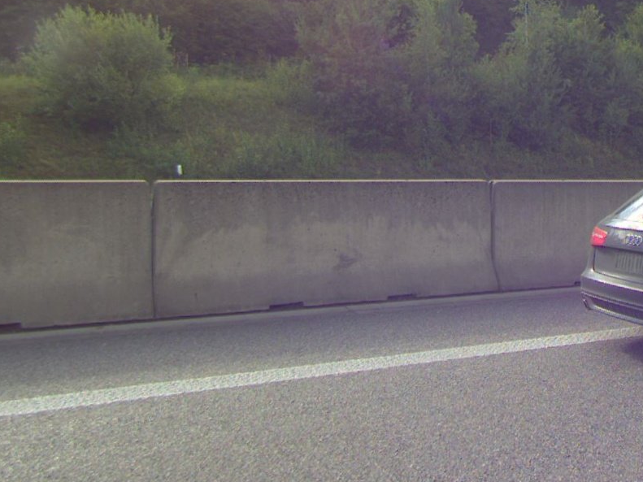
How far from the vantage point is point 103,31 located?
29149 millimetres

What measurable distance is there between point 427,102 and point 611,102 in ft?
31.4

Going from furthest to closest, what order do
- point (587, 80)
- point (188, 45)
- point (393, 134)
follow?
1. point (188, 45)
2. point (587, 80)
3. point (393, 134)

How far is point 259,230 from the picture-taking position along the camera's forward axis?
7839 millimetres

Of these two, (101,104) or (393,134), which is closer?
(101,104)

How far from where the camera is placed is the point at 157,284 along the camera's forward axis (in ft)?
24.9

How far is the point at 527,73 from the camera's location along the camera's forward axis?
33519mm

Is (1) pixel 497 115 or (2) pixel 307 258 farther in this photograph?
(1) pixel 497 115

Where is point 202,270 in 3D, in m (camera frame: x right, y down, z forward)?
(-1.03, 0.24, 7.69)

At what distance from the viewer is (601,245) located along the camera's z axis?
5815 mm

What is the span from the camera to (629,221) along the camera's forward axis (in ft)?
17.8

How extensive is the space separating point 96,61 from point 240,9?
44.3 ft

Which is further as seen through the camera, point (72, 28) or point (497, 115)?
point (497, 115)

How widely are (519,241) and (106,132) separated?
2241 centimetres

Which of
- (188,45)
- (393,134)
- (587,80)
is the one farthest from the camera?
(188,45)

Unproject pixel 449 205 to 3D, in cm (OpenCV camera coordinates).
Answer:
(137, -35, 846)

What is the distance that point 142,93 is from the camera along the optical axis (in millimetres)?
28994

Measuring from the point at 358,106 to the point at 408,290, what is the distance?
23.4 meters

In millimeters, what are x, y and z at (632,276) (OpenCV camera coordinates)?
(2214, 264, 5475)

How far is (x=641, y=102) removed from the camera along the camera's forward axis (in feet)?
117

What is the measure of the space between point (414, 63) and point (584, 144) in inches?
331

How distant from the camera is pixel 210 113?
1227 inches

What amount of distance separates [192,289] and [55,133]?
22.6 meters
